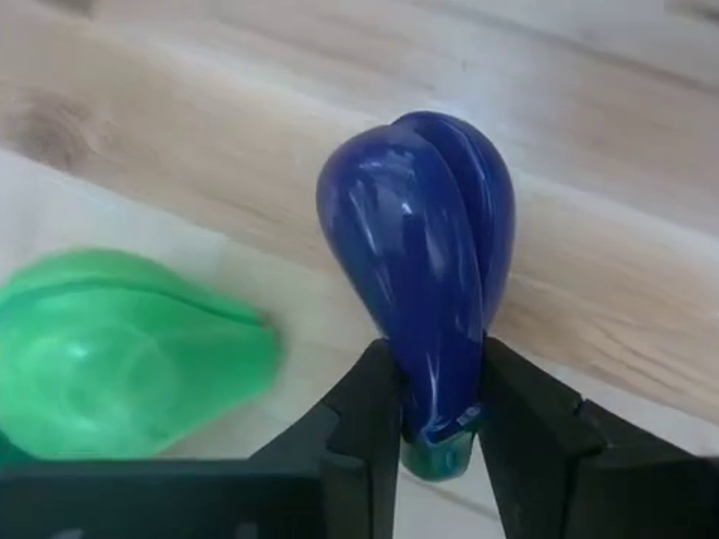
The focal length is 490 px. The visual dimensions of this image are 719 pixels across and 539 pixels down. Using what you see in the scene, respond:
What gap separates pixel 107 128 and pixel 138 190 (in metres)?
0.02

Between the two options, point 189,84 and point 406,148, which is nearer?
point 406,148

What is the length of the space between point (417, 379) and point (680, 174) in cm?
8.7

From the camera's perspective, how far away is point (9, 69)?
148 millimetres

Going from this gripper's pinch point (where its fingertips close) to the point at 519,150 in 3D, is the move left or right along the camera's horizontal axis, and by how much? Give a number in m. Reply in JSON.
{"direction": "right", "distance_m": 0.024}

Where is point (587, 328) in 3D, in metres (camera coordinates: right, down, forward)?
(0.059, 0.015, 0.122)

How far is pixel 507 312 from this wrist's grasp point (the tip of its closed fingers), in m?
0.03

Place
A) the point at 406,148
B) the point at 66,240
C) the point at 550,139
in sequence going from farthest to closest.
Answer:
1. the point at 66,240
2. the point at 550,139
3. the point at 406,148

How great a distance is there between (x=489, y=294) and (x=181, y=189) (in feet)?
0.31

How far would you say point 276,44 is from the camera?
0.436 ft

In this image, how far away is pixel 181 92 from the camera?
0.454 feet

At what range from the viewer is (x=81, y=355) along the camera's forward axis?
0.10m

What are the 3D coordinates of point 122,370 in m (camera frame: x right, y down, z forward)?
(-0.047, 0.020, 0.100)

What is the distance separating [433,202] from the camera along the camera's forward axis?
85mm

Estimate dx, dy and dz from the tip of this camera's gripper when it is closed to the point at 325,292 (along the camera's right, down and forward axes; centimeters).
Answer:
(-2.6, -1.3, 2.6)

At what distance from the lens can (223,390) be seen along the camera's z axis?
11.7 centimetres

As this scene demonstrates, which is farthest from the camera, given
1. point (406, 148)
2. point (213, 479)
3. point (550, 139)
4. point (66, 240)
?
point (66, 240)

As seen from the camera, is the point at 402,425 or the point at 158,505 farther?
the point at 402,425

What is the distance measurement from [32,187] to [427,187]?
12.6 cm

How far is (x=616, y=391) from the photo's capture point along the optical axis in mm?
121

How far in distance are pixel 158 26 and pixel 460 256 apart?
113mm

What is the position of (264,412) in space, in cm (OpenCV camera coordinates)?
(-2.7, 4.0, 13.9)

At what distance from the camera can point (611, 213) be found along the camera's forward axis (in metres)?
0.12

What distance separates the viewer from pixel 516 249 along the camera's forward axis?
0.12 m

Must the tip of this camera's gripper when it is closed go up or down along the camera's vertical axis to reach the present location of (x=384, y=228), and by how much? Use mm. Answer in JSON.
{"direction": "up", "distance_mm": 26}

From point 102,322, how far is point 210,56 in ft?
0.26
